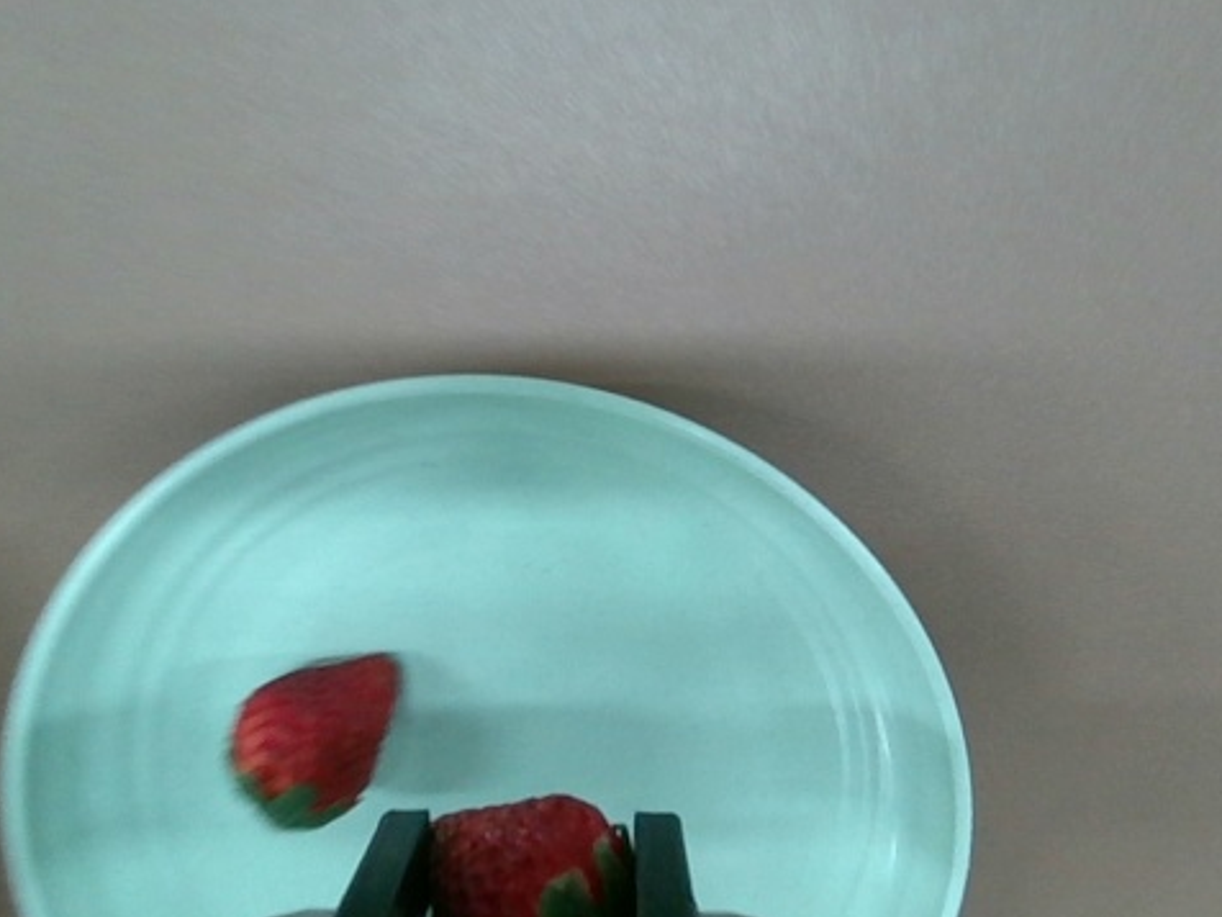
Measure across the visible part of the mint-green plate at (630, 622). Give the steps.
Actual span: about 18.2 cm
Endpoints: (16, 680), (942, 676)
Span in the image = sqrt((942 - 16)^2 + (680 - 676)^2) = 926 px
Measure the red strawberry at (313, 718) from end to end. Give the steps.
Actual span: about 3.4 cm
Endpoints: (279, 824), (333, 661)
Span in the image = sqrt((333 - 279)^2 + (824 - 661)^2) = 172 px
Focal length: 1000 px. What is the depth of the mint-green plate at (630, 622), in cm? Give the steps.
Distance = focal length * actual span / span in the image = 1000 * 18.2 / 926 = 19.7 cm
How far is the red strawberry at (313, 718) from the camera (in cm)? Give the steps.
Distance = focal length * actual span / span in the image = 1000 * 3.4 / 172 = 19.8 cm
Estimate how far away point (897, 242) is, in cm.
19.9
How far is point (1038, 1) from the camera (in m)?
0.19
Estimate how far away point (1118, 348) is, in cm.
20.4
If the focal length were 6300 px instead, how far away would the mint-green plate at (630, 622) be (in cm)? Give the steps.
Distance = focal length * actual span / span in the image = 6300 * 18.2 / 926 = 123.8 cm
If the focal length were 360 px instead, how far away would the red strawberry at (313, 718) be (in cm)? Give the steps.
Distance = focal length * actual span / span in the image = 360 * 3.4 / 172 = 7.1 cm
